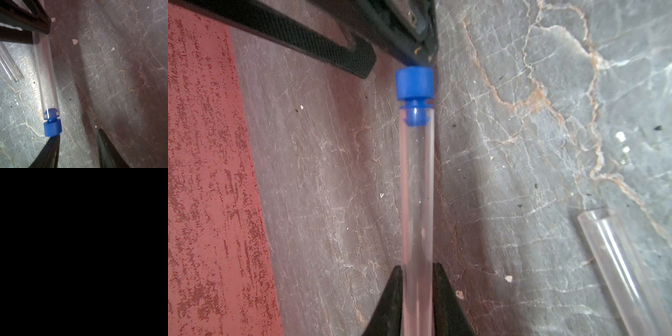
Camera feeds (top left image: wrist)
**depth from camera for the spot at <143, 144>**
Estimated at 5.8 inches.

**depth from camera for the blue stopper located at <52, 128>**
Estimated at 3.2 inches.

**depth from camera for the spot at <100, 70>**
Estimated at 5.8 inches.

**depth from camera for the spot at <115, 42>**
Estimated at 5.9 inches.

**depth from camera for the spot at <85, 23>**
Estimated at 5.8 inches.

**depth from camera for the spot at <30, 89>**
Estimated at 5.6 inches.

